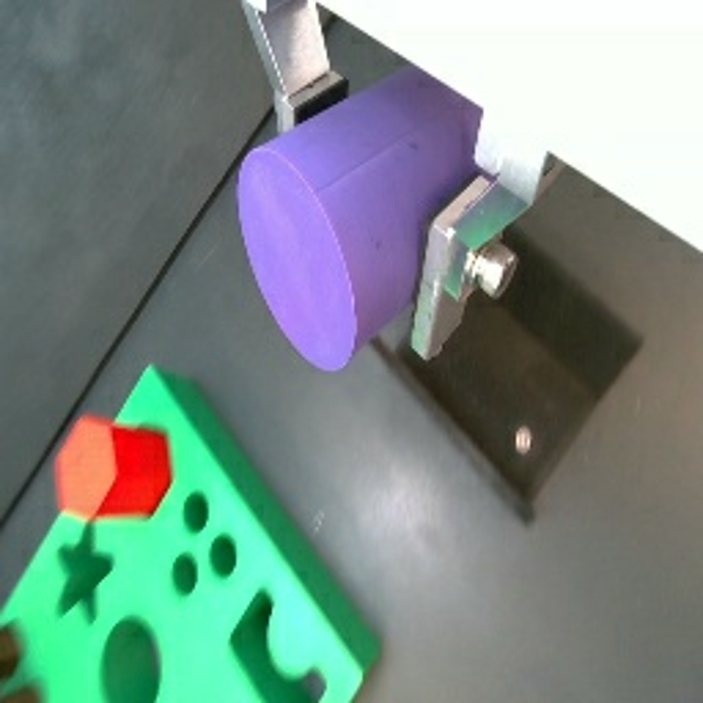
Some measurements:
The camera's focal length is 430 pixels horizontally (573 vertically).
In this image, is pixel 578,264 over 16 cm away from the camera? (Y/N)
Y.
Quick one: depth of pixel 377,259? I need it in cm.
11.7
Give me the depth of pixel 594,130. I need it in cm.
6.3
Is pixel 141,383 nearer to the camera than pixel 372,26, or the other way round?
pixel 372,26
